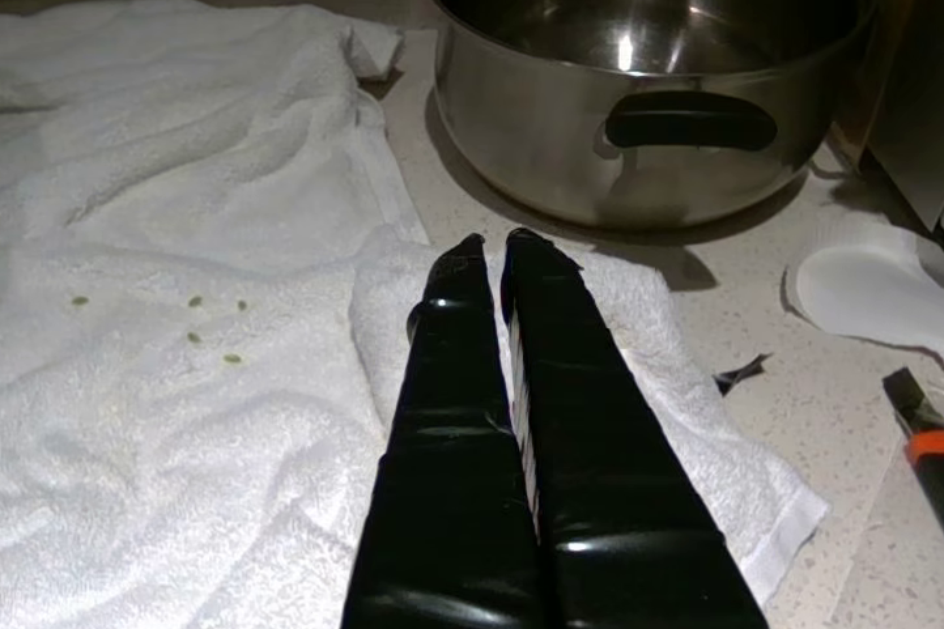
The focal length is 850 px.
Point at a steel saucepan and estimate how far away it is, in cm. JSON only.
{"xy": [655, 33], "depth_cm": 58.8}
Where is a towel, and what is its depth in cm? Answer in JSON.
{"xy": [39, 560], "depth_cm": 33.6}
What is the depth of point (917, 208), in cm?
46.4
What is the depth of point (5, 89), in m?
0.58
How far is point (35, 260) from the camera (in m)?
0.46
